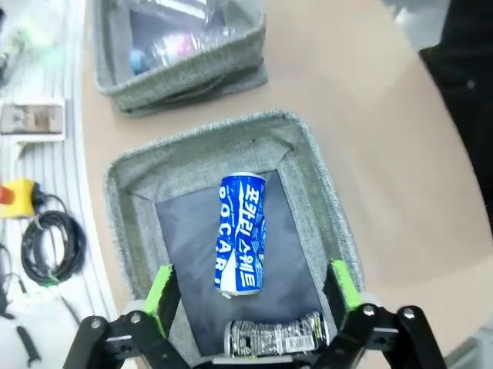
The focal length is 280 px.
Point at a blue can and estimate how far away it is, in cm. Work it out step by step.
Position in the image: (240, 246)
Edge pixels: (237, 294), (244, 173)
Span in pixels = √((244 − 237)² + (294 − 173)²) = 121 px
Real span ≈ 12.8 cm
Distance = focal length × real span / span in pixels = 280 × 12.8 / 121 = 29.6 cm
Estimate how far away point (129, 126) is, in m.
0.364
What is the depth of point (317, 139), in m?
0.366
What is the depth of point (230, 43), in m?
0.275
